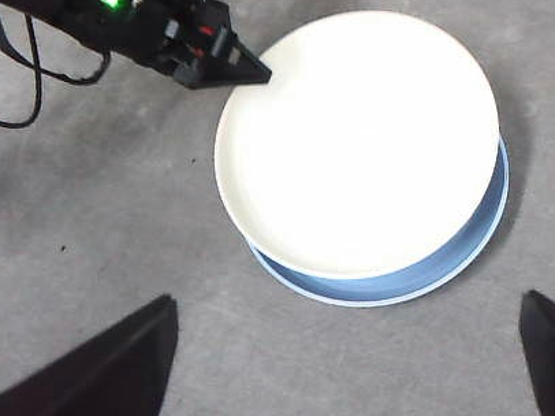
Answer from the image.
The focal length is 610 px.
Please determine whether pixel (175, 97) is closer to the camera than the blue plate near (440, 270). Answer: no
